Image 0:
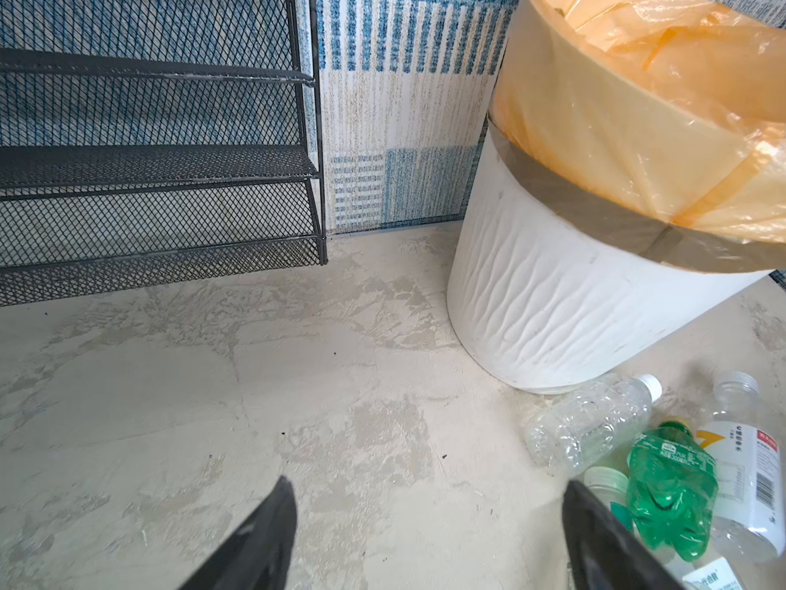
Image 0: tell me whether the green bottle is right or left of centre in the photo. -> right
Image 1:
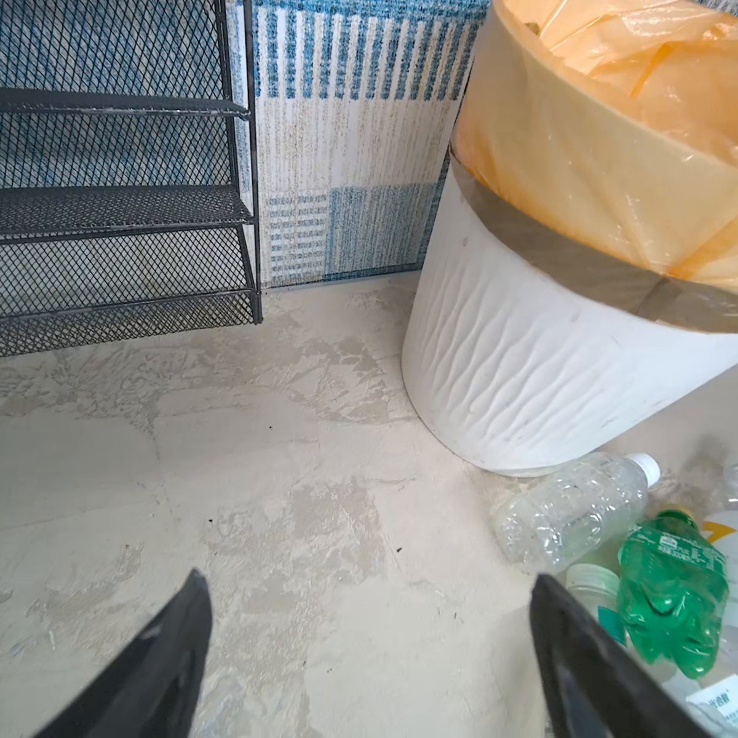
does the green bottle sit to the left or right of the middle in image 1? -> right
